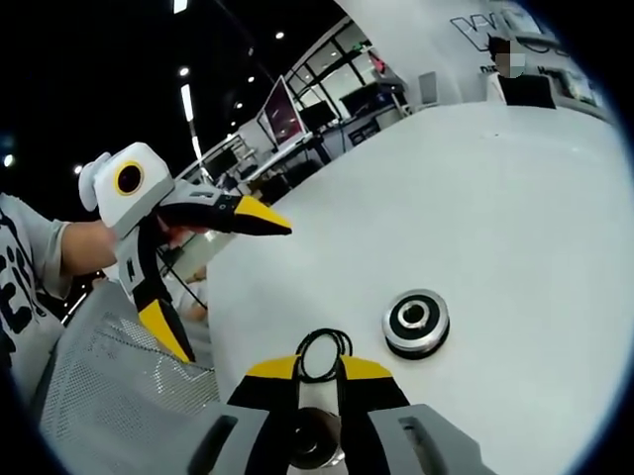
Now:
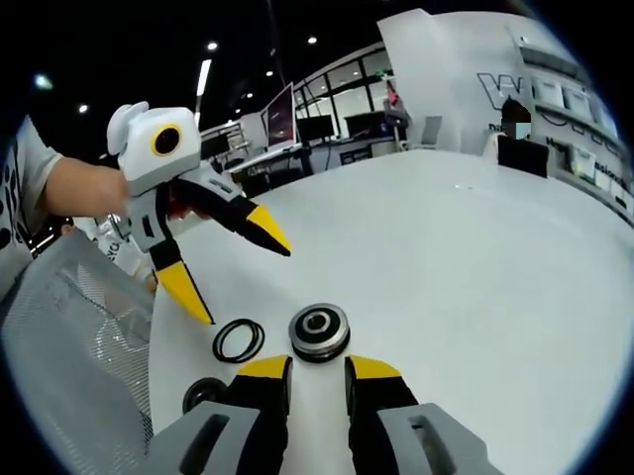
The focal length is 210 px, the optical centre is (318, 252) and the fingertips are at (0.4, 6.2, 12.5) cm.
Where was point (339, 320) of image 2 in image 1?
[438, 308]
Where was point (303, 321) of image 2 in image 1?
[398, 314]
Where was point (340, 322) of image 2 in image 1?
[439, 310]
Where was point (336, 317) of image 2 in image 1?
[434, 305]
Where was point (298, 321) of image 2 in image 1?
[392, 315]
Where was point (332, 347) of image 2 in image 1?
[436, 340]
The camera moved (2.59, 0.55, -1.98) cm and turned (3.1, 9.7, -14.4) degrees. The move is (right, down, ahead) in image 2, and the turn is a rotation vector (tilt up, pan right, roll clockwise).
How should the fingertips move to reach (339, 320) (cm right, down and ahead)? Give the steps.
In image 1: (438, 308)
Lens distortion: too large to triangulate
Depth by eye ≈ 13.7 cm
Right of the camera ≈ 1.4 cm
Down from the camera ≈ 4.6 cm
Offset = (right, down, depth) - fingertips = (1.4, 4.6, 13.7) - (0.4, 6.2, 12.5) = (1.0, -1.6, 1.2) cm
If I closed now, would that point be between the fingertips? maybe
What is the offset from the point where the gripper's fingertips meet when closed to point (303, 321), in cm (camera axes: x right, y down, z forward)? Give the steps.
In image 1: (398, 314)
Lens distortion: too large to triangulate
Depth by eye ≈ 14.3 cm
Right of the camera = (x - centre x) · depth / focal length = (303 - 318) · 14.3 / 210 = -1.0 cm
Down from the camera = (y - centre y) · depth / focal length = (321 - 252) · 14.3 / 210 = 4.7 cm
Offset = (right, down, depth) - fingertips = (-1.0, 4.7, 14.3) - (0.4, 6.2, 12.5) = (-1.4, -1.5, 1.8) cm
If I closed now, would that point be between the fingertips? no
